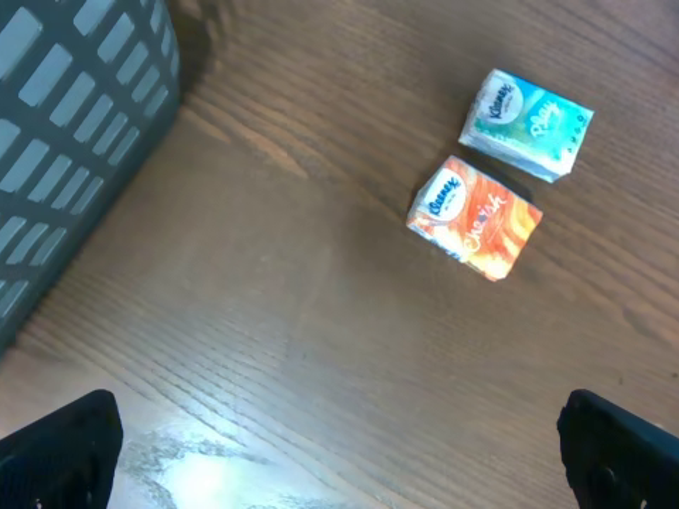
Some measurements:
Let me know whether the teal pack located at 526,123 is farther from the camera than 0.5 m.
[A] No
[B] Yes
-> [A]
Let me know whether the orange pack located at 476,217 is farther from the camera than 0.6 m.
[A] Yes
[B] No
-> [B]
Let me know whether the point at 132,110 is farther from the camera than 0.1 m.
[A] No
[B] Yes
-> [B]
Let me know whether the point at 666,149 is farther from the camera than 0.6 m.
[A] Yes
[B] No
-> [B]
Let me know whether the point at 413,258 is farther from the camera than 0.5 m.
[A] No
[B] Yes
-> [A]
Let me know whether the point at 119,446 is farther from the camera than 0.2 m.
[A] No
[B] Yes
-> [A]
